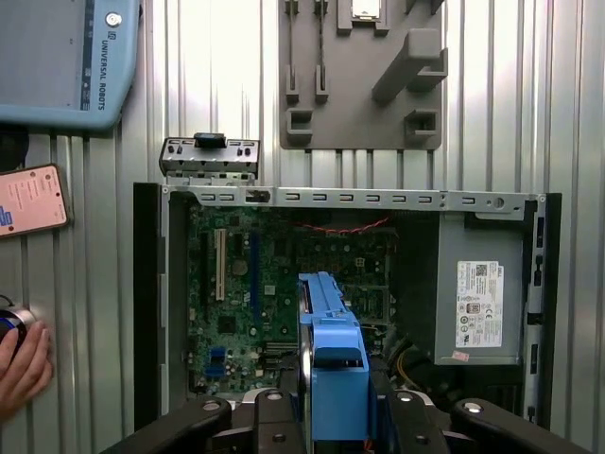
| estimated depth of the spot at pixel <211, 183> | 34.5 cm |
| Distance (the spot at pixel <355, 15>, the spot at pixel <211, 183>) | 28.4 cm |
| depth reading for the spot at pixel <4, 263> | 46.0 cm |
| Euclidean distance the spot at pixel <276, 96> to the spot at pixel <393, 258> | 24.9 cm |
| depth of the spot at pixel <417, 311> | 37.4 cm |
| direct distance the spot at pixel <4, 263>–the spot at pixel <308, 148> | 40.5 cm |
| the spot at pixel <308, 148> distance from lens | 47.1 cm |
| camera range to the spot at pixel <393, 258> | 45.8 cm |
